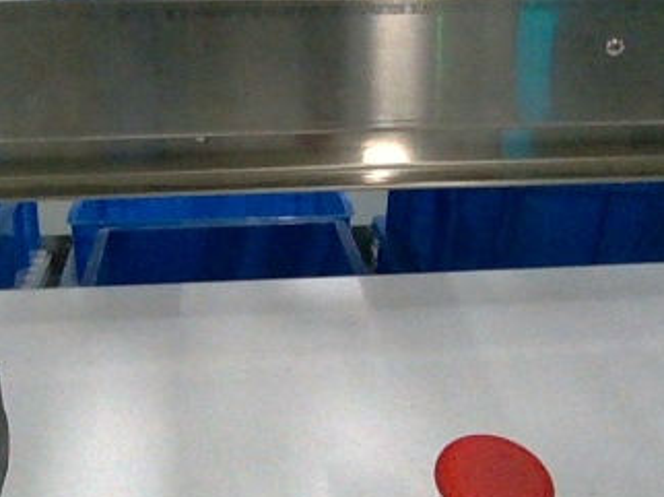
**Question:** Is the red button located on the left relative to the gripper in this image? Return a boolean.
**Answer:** False

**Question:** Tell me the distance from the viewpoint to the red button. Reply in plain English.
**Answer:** Close to 10.4 in.

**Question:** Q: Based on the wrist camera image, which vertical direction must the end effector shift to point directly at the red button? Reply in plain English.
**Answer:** Down in the wrist-cam view.

